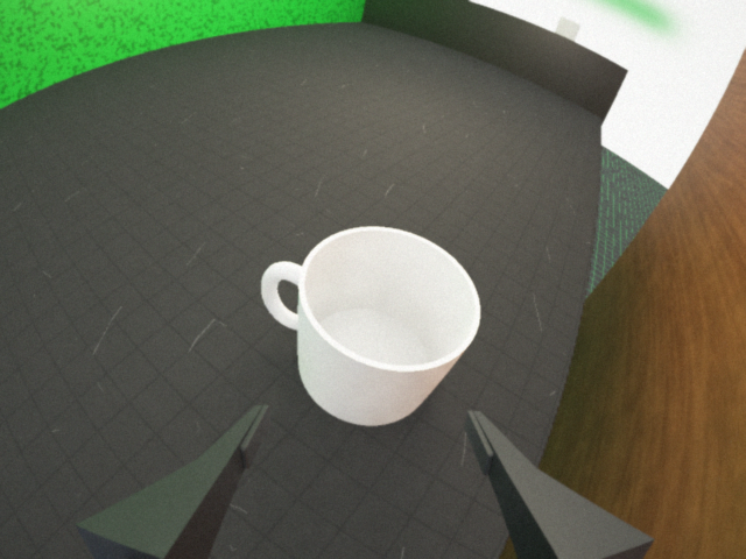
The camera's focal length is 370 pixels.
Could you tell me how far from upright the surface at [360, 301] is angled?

About 3 deg.

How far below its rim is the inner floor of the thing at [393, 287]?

About 7.6cm.

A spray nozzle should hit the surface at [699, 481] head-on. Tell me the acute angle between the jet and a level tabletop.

About 0 deg.

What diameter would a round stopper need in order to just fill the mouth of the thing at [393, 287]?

About 9.3cm.

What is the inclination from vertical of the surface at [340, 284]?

About 2 deg.

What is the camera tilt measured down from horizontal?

About 46 deg.

